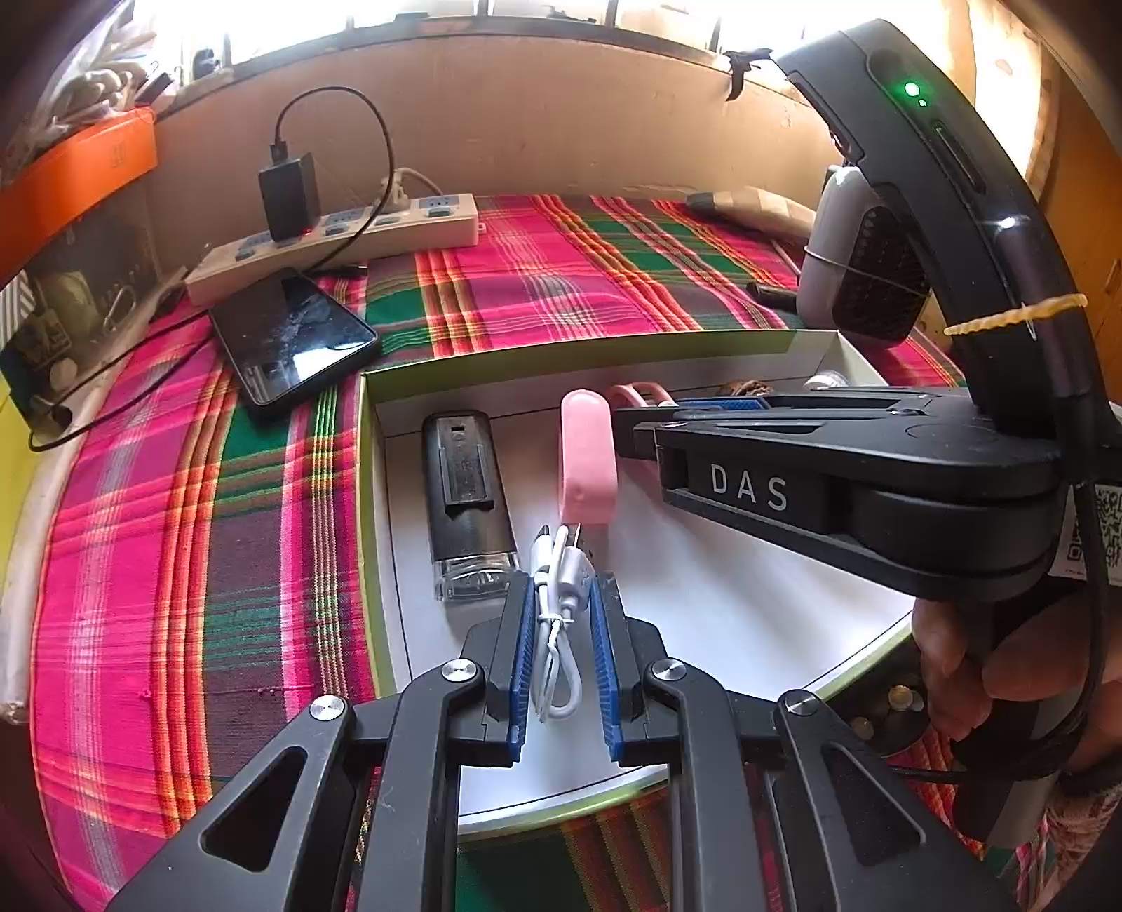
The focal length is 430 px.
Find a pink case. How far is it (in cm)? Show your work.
Position in the image: (586, 479)
Endpoints: (559, 457), (615, 457)
Span in pixels = 615 - 559 = 56 px
Real span ≈ 1.8 cm
Depth = focal length × real span / span in pixels = 430 × 1.8 / 56 = 13.8 cm
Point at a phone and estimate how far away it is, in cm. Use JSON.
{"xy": [289, 340], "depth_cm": 19.3}
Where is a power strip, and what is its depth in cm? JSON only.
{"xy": [434, 223], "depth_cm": 27.0}
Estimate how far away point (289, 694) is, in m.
0.104
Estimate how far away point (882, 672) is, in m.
0.106
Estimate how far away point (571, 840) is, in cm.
8.8
